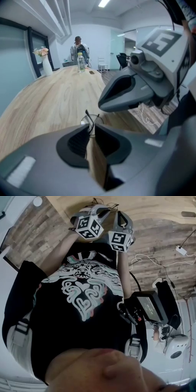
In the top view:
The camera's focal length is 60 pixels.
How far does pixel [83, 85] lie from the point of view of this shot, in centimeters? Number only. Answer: 29.2
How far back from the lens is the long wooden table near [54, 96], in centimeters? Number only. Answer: 21.6
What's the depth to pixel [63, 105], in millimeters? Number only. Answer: 178
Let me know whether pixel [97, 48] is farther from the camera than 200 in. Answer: No.
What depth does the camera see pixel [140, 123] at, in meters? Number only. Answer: 0.131
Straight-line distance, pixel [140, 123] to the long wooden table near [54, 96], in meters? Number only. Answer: 0.328
